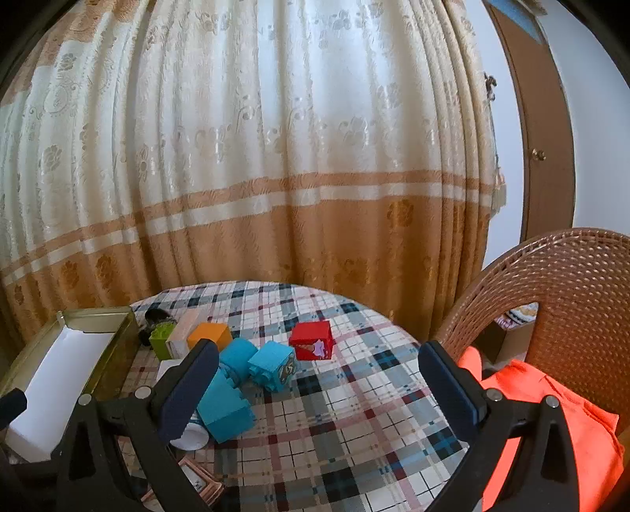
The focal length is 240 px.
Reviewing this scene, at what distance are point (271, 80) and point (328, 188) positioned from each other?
0.30 meters

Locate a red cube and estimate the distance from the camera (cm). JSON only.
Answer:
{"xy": [312, 341], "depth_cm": 24.1}

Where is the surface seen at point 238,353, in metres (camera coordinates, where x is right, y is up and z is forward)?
(-0.079, -0.081, 0.222)

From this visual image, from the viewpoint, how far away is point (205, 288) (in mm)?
421

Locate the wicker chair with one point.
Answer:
(571, 299)

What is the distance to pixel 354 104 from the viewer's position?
1.516 feet

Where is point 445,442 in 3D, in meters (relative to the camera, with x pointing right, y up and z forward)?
(0.097, -0.129, 0.130)

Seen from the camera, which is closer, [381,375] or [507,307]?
[381,375]

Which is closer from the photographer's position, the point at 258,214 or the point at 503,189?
the point at 258,214

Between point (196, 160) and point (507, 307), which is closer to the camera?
point (507, 307)

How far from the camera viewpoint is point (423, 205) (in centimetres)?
55.0

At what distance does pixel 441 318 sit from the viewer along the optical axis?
63.6 cm

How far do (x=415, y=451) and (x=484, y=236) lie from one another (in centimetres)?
65.6

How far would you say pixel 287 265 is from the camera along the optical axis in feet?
1.82

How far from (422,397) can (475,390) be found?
0.450ft

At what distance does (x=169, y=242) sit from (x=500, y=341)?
37.41 inches

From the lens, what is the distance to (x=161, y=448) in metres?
0.04

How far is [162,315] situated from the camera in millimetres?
290

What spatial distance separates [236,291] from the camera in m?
0.40
